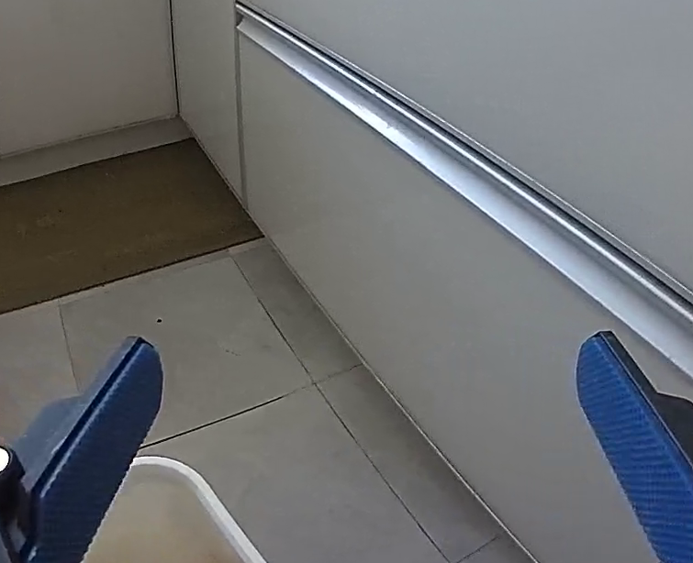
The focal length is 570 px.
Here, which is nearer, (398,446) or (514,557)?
(514,557)

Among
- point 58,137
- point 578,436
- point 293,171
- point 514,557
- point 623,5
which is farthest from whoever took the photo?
point 58,137

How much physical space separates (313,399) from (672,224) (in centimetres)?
53.2

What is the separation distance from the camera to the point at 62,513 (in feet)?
0.233

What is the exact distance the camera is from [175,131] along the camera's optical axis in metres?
1.141

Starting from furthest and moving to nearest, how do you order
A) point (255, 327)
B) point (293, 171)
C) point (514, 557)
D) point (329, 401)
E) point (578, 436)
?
point (255, 327) > point (329, 401) > point (293, 171) > point (514, 557) > point (578, 436)

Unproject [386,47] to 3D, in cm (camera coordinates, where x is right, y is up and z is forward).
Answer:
(3.0, 17.9, 40.7)

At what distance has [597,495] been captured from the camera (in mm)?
357

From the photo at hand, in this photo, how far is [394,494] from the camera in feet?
1.988

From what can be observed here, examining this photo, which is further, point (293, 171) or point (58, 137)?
point (58, 137)

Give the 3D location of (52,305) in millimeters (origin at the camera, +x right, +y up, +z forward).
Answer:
(-452, -51, 793)

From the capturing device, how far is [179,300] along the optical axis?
0.826 meters

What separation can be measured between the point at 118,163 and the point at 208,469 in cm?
73.2

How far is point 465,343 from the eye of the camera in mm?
445

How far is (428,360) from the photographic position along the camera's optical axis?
0.507 meters

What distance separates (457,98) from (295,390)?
46.5cm

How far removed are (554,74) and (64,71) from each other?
3.131 feet

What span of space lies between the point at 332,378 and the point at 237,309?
0.608 feet

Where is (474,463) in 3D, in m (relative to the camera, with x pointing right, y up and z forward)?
(0.115, -0.172, 0.498)

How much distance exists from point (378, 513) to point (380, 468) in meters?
0.060

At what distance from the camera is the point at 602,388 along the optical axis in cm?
9.8

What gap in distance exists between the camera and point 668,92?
0.727 feet
